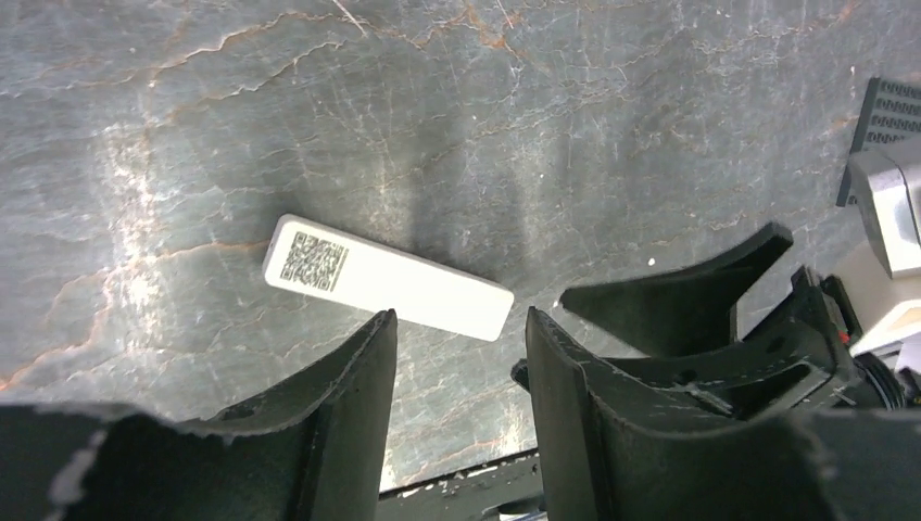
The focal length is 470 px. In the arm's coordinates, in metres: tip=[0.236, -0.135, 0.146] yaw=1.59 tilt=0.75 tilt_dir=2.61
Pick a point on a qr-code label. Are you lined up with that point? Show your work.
Qr-code label: pixel (315, 261)
Where the gripper would land if lowered vertically: (367, 248)
Offset right in the picture ≈ -0.028 m
Offset up in the picture ≈ -0.004 m
Picture right, in the arm's axes = (cos(yaw), sin(yaw)) = (cos(1.59), sin(1.59)) = (-0.019, 1.000)
Picture up, in the arm's axes = (-sin(yaw), cos(yaw)) = (-1.000, -0.019)
Move = offset right * picture right + offset up * picture up = -0.028 * (-0.019, 1.000) + (-0.004) * (-1.000, -0.019) = (0.005, -0.028) m
Goal = tip + move = (0.236, -0.135) + (0.005, -0.028) = (0.241, -0.163) m
Distance to move = sqrt(0.005^2 + (-0.028)^2) = 0.028 m
Lined up (within 0.02 m)? 0.028 >= 0.02, so no
